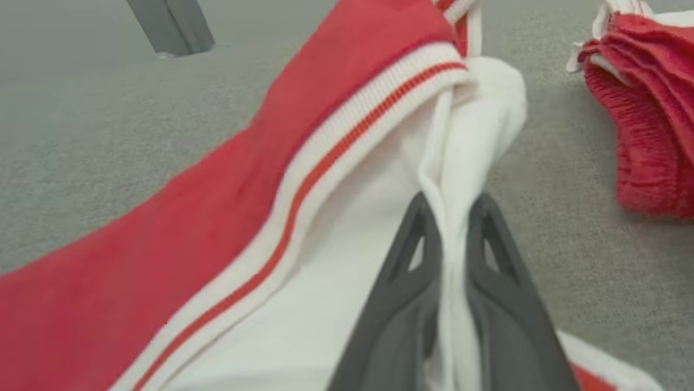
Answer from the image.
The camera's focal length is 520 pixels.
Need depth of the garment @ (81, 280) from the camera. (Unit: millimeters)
Approximately 208 millimeters.
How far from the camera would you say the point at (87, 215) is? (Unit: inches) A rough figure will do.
Approximately 10 inches.
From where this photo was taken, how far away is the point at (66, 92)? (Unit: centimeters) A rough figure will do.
Approximately 37 centimeters.
